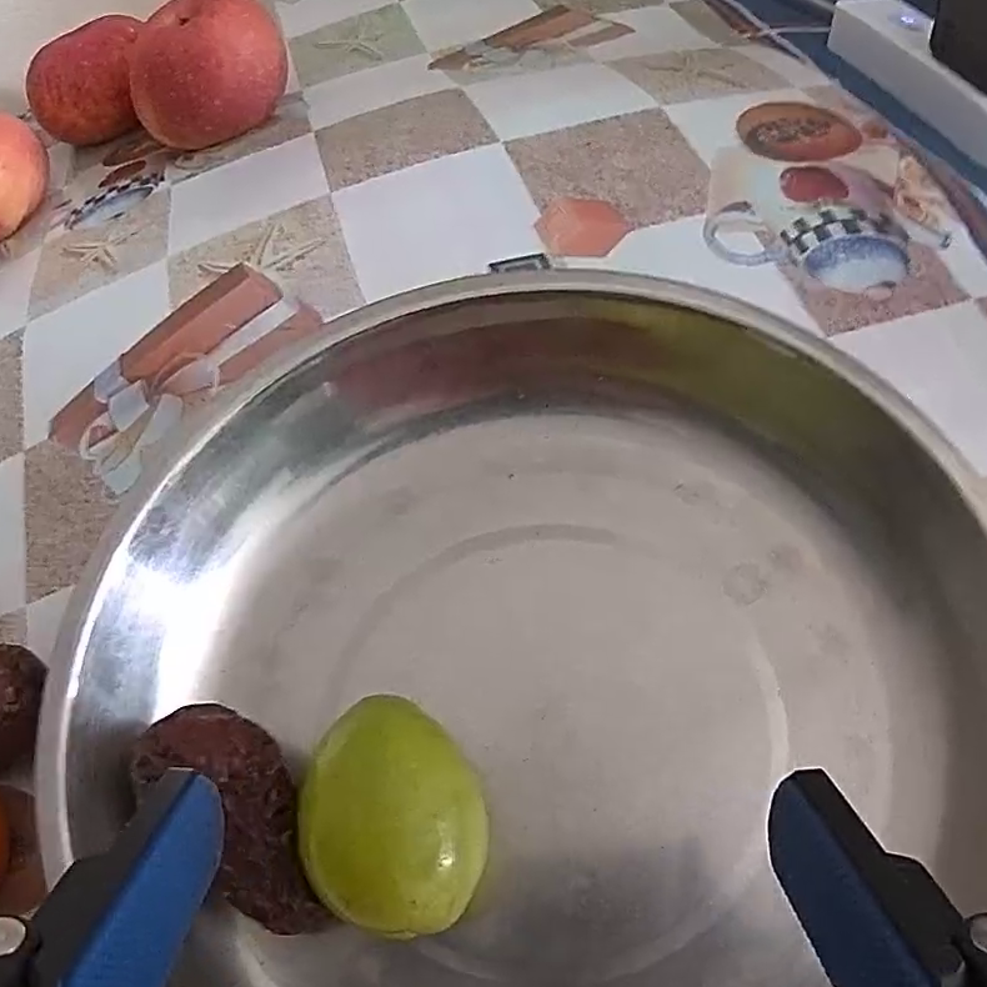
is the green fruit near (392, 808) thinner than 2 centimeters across no
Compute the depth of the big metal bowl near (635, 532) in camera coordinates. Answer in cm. approx. 20.3 centimeters
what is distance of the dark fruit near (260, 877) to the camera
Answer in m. approx. 0.155 meters
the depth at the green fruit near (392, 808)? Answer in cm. approx. 14.7 centimeters
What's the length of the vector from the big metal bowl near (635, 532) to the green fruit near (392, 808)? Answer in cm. approx. 9.9 centimeters
